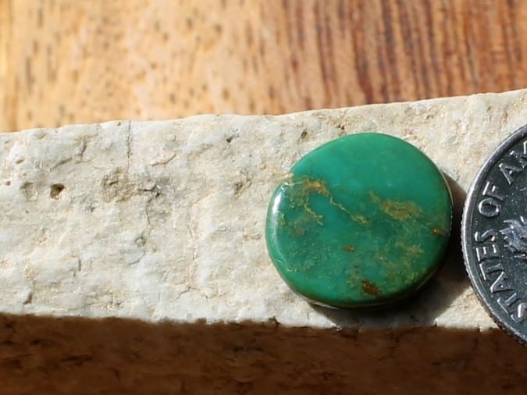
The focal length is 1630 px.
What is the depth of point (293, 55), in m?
0.14
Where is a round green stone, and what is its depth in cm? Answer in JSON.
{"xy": [360, 222], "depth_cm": 10.9}
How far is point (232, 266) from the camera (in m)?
0.11
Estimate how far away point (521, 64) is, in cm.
14.0
